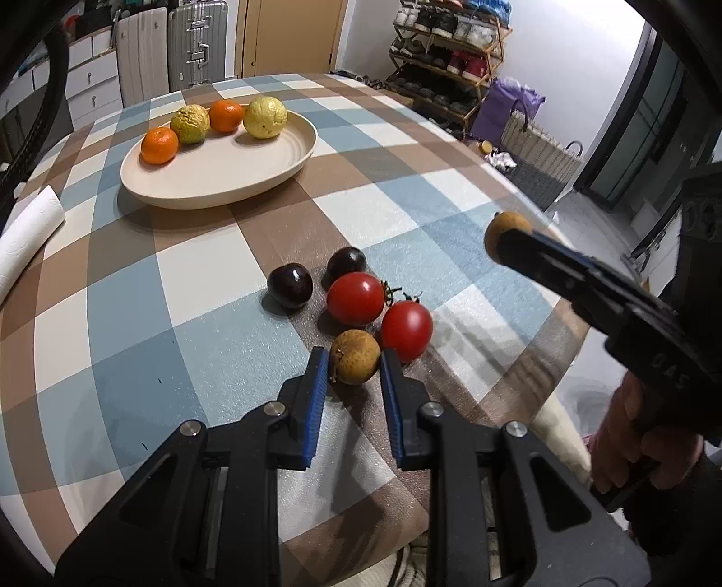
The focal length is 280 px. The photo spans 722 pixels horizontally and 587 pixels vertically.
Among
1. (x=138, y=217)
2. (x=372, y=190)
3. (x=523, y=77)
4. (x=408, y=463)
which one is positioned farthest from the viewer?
(x=523, y=77)

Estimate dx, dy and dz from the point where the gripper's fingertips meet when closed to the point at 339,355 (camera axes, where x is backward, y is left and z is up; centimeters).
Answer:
(-0.1, 0.6, 0.1)

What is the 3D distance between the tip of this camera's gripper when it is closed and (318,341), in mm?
49

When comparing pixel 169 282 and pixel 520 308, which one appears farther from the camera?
pixel 520 308

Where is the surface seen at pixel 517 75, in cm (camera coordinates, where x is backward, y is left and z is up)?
(-118.7, -108.1, 137.5)

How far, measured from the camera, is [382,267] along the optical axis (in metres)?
0.222

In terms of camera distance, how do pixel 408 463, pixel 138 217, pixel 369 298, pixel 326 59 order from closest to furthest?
1. pixel 408 463
2. pixel 369 298
3. pixel 138 217
4. pixel 326 59

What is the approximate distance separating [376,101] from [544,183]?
38.40 inches

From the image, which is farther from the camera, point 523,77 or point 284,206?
point 523,77

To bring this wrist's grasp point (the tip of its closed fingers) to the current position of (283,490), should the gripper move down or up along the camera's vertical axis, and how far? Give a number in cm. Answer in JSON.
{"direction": "down", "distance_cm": 7.6}

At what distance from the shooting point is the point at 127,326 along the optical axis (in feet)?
0.481

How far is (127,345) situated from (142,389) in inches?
1.40

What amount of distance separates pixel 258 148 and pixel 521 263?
29.9 centimetres

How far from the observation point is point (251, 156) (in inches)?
11.01

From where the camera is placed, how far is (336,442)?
138mm

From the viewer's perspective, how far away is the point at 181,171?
0.247m

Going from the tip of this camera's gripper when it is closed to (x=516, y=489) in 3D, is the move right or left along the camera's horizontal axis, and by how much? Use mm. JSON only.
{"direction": "right", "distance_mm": 42}

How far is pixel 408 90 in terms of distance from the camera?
1605mm

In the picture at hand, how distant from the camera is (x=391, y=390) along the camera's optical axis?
9.5 centimetres

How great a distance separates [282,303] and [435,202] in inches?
8.26

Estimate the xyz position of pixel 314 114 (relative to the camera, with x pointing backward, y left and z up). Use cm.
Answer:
(-39.2, 6.3, 27.9)

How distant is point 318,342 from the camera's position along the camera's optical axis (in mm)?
174

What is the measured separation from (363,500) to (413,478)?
3.2 cm

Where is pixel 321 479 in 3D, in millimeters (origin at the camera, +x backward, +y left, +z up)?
(-124, 17, -106)

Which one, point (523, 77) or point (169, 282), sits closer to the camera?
point (169, 282)

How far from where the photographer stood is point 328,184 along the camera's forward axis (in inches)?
10.83

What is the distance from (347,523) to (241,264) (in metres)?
0.188
